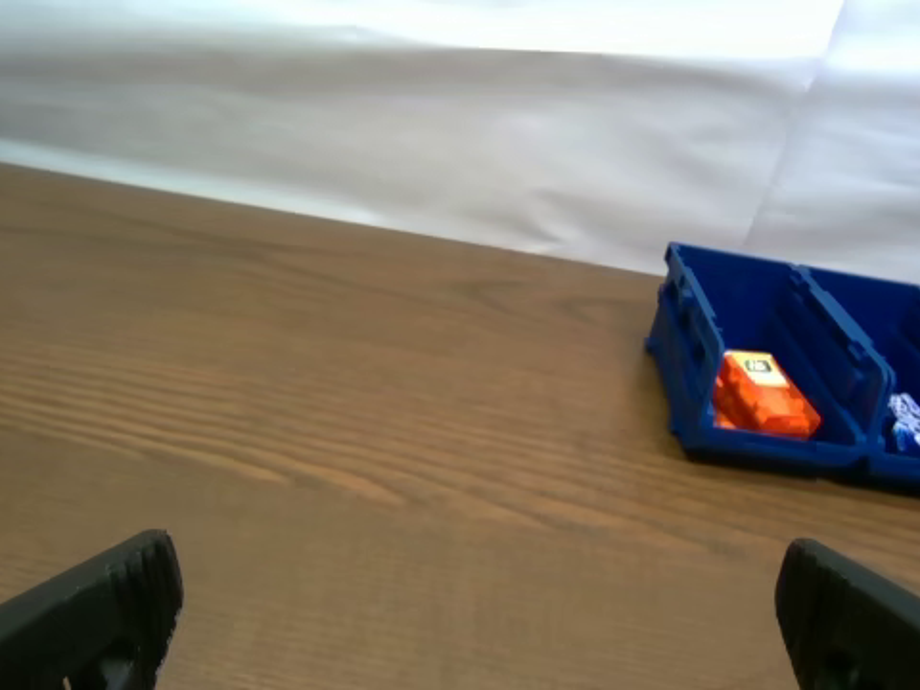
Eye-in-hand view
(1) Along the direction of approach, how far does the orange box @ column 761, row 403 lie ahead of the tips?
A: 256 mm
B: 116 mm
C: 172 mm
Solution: A
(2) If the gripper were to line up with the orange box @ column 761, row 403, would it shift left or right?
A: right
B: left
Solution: A
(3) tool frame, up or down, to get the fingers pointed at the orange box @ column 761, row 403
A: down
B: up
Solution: A
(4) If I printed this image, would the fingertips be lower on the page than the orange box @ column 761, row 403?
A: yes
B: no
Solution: A
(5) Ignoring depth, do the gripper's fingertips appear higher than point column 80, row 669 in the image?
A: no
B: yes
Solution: B
